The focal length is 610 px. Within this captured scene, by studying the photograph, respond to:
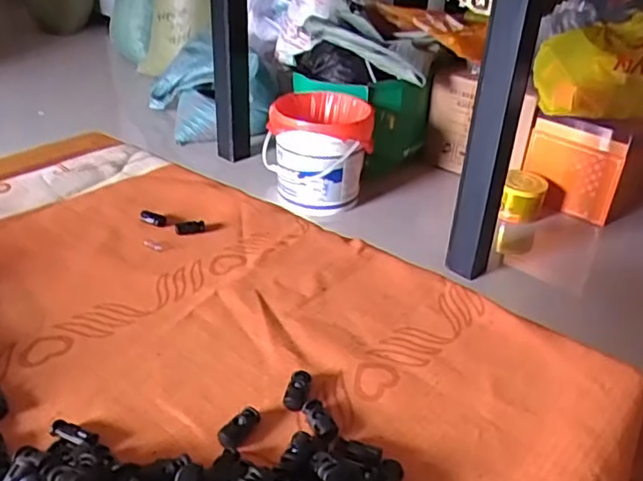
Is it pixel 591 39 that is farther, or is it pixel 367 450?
pixel 591 39

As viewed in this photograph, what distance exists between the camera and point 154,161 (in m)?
0.691

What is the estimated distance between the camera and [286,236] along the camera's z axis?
56.2 centimetres

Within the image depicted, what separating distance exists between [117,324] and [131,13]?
7.669 ft

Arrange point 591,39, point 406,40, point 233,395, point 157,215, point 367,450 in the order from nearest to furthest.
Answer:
point 367,450, point 233,395, point 157,215, point 591,39, point 406,40

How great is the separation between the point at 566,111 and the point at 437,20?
16.77 inches

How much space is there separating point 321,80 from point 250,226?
120.3 centimetres

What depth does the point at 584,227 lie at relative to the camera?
67.80 inches

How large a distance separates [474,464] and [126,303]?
0.915ft

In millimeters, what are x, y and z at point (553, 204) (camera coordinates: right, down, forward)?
(656, -100, 1718)

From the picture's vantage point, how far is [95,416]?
14.59 inches

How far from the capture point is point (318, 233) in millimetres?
569

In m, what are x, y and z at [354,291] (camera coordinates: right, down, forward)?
(0.027, 0.042, 0.494)

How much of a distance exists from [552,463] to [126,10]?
101.59 inches

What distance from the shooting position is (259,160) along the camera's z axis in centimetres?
181.2

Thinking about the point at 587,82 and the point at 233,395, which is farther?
the point at 587,82

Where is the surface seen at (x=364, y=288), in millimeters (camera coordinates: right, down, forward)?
(36, 39, 499)

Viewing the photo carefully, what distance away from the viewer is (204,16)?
2045 millimetres

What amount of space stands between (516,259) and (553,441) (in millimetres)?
1415

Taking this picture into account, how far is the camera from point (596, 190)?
1.685 meters

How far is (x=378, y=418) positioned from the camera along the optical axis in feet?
1.247

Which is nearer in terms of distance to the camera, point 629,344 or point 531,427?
point 531,427

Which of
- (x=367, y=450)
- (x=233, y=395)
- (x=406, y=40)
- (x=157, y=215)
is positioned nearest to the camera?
(x=367, y=450)
